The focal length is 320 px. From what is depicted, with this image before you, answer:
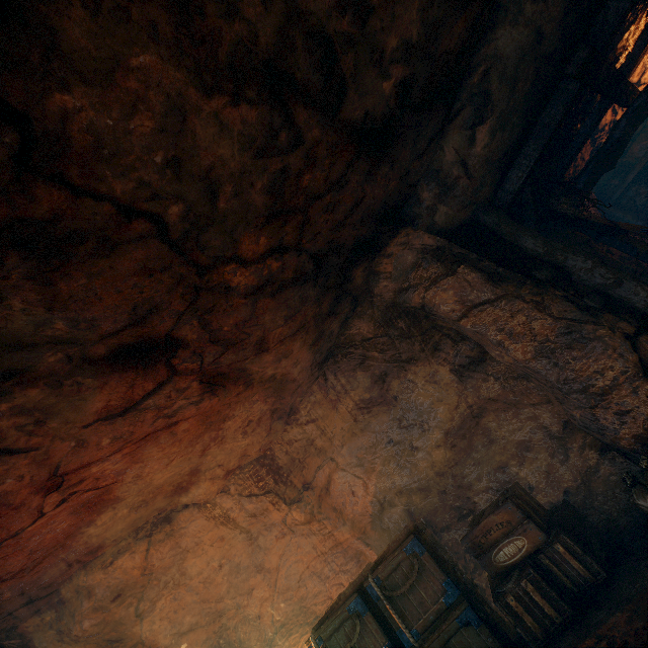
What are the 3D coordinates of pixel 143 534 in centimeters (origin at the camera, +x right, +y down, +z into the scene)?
(-366, 425, 656)

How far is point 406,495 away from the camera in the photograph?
6988 mm

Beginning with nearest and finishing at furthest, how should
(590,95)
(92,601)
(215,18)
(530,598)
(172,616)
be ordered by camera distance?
(215,18)
(530,598)
(590,95)
(92,601)
(172,616)

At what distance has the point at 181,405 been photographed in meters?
4.39

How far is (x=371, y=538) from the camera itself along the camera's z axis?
7.85 metres

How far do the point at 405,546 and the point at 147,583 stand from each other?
18.6 ft

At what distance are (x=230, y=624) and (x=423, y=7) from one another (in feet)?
36.5

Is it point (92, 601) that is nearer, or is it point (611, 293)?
point (611, 293)

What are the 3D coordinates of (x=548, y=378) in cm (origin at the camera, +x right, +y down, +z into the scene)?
(313, 76, 453)

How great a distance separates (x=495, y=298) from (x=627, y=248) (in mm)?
3456

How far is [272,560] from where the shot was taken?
7.72 m

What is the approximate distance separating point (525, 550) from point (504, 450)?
2222mm

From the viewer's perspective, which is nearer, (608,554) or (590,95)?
(608,554)

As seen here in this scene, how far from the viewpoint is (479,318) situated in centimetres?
516

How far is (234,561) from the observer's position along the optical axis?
760 cm

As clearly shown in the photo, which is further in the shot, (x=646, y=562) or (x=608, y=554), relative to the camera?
(x=608, y=554)

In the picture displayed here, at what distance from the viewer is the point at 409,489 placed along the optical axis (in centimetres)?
693

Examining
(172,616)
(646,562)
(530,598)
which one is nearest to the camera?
(646,562)

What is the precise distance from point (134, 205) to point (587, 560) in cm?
628

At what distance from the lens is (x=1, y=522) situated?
373cm

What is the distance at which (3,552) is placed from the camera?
4.15 m

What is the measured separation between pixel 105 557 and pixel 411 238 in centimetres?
825

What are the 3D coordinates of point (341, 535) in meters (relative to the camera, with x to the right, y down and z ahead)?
(0.42, 5.03, 7.72)
